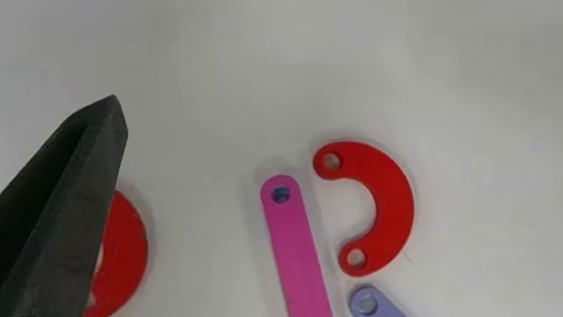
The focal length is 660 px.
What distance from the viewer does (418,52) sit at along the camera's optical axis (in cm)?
34.6

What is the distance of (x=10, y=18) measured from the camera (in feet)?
1.115

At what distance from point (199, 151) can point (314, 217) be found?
67mm

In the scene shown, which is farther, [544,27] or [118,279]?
[544,27]

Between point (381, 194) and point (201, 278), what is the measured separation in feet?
0.324

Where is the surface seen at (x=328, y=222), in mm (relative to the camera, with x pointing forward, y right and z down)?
(334, 25, 32)

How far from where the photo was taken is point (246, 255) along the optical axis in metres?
0.330

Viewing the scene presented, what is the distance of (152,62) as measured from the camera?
340 mm

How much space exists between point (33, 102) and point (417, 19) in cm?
20.2

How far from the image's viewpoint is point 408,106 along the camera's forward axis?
1.122 feet

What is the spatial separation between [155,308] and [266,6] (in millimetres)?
163

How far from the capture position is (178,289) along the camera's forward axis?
0.327 m

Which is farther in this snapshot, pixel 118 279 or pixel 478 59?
pixel 478 59

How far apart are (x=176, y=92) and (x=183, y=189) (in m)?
0.049

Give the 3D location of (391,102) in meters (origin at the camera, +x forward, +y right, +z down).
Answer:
(0.342, 0.059, -0.030)

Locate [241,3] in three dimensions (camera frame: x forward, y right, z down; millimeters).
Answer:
(345, -20, -81)

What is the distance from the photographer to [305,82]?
13.44 inches

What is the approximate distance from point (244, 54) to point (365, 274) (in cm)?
12.8

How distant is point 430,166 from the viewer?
33.9 centimetres

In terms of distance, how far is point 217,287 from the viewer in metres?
0.328

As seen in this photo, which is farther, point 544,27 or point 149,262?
point 544,27
